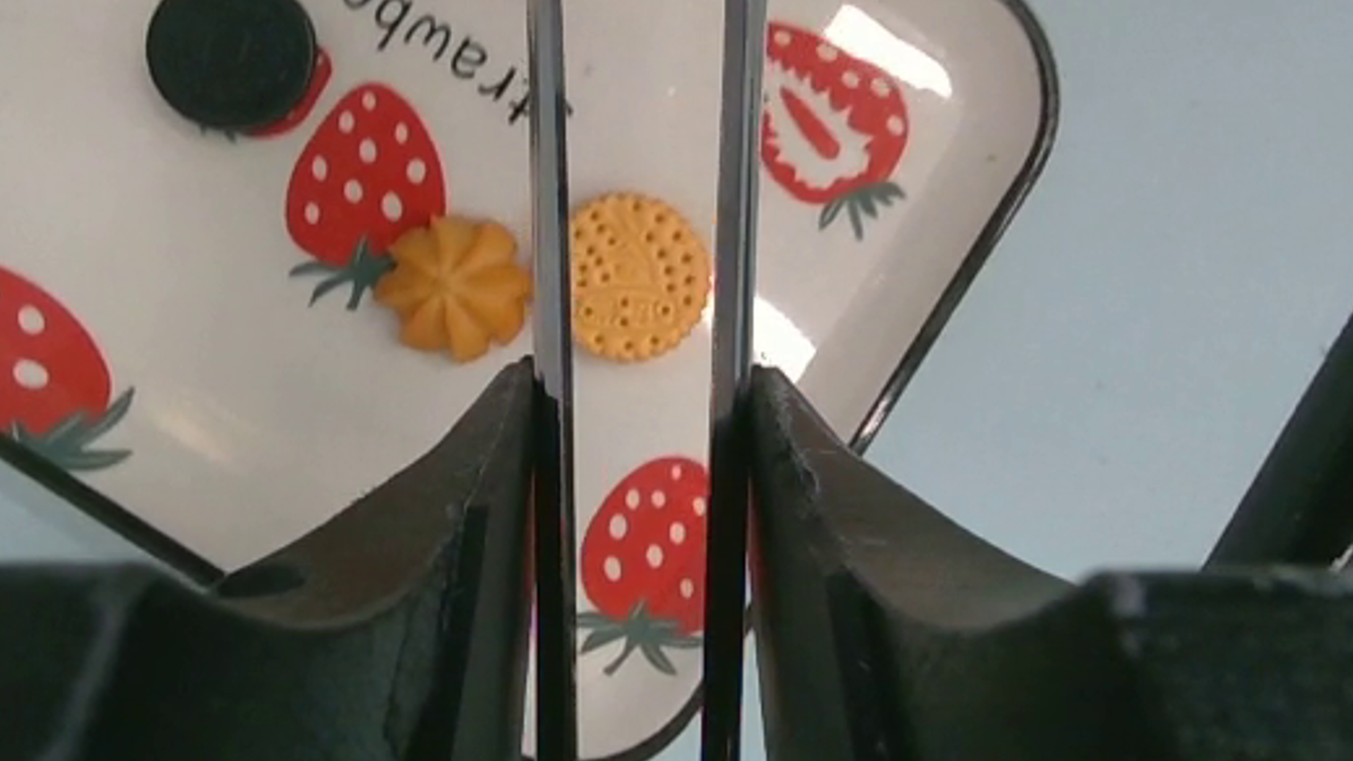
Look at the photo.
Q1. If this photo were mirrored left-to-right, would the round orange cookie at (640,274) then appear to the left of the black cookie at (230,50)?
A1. yes

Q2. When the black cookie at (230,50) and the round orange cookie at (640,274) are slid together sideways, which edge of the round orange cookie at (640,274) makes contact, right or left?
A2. left

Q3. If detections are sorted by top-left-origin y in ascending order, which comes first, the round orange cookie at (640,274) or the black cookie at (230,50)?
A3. the black cookie

